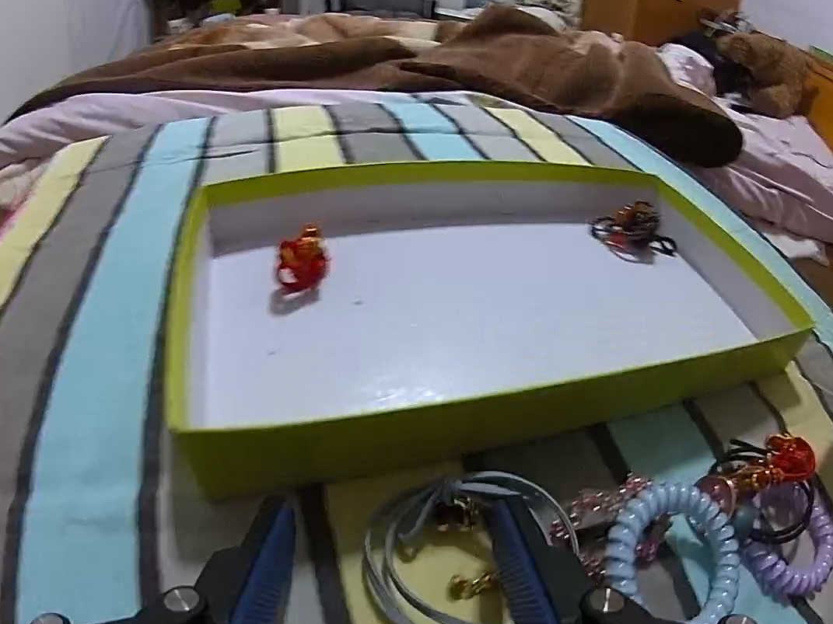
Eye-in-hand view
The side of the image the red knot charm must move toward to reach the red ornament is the left.
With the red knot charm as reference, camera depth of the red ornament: farther.
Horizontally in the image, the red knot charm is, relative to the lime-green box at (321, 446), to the right.
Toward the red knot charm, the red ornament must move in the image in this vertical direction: down.
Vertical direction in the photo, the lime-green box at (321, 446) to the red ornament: up.
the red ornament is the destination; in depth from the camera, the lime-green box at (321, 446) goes farther
